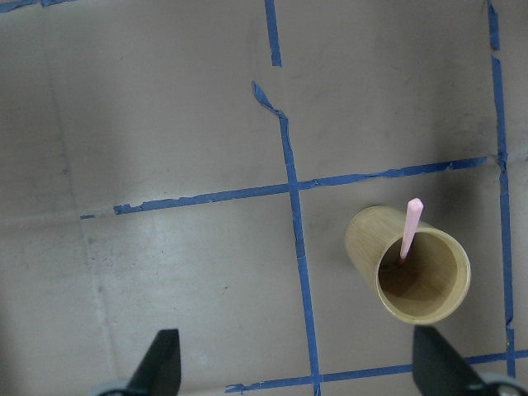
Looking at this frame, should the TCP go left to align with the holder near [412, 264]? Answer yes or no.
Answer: No.
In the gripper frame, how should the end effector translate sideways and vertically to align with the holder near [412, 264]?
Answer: 14.6 centimetres to the right, then 3.7 centimetres down.
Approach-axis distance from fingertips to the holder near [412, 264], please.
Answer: 24.9 centimetres.
